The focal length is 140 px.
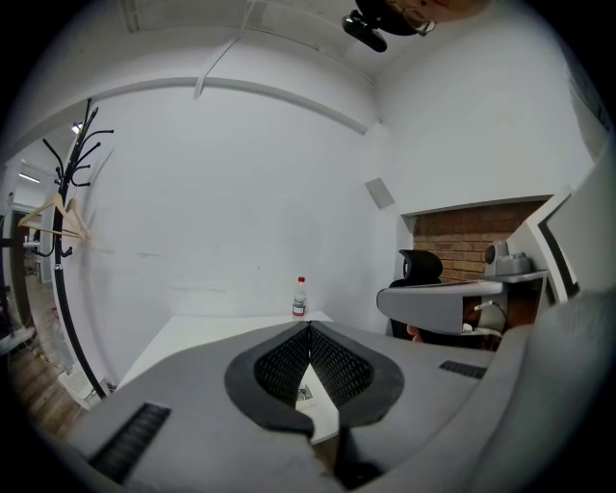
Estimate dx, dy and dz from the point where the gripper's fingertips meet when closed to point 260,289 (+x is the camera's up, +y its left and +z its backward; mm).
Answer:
(-177, 259, -616)

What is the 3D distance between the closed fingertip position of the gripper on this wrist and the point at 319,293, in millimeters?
790

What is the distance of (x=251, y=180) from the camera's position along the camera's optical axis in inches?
27.86

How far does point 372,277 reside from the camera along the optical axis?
3.431 ft

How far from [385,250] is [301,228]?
2.147 ft

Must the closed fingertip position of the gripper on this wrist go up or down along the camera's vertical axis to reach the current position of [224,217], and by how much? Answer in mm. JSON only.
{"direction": "up", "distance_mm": 195}

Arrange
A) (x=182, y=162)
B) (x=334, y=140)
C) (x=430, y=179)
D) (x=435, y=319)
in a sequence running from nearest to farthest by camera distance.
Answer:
1. (x=435, y=319)
2. (x=182, y=162)
3. (x=430, y=179)
4. (x=334, y=140)

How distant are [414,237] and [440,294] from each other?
1.199 meters

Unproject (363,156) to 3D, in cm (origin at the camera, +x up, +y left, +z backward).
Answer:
(73.4, -45.3, -104.1)

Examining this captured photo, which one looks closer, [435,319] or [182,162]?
[435,319]

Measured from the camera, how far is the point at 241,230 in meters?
0.691

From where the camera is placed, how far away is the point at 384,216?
1.039 meters

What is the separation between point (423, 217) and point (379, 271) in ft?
1.783

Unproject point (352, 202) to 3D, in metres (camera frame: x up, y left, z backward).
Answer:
(0.303, -0.313, -0.974)

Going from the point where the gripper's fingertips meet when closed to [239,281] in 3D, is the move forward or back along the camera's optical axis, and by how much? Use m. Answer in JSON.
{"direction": "forward", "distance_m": 0.575}

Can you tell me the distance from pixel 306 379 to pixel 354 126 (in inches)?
63.01

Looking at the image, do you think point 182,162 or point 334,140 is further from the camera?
point 334,140

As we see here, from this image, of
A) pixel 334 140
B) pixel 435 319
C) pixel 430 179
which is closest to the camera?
pixel 435 319

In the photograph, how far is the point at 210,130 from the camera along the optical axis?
597 millimetres

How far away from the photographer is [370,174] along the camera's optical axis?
1009mm

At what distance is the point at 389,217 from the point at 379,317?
2.501 ft

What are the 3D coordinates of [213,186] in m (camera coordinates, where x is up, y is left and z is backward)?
(0.301, 0.480, -0.628)

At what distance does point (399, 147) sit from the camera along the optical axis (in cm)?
93.5

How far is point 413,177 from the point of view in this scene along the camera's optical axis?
85.5 cm

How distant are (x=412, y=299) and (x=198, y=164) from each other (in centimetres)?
94.0

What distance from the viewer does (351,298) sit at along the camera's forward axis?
3.157 ft

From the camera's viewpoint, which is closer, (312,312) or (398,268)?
(312,312)
